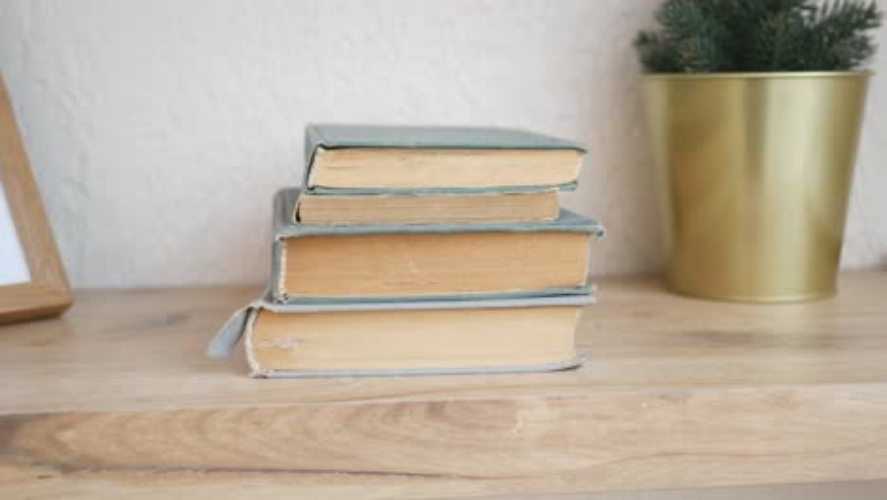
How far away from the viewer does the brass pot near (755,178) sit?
approximately 0.762 meters
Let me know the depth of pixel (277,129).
approximately 0.842 meters
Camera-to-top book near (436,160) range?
approximately 0.617 meters
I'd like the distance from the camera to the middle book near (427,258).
approximately 0.624 meters
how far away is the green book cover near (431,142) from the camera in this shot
approximately 0.610 meters
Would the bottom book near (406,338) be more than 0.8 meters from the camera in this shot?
no
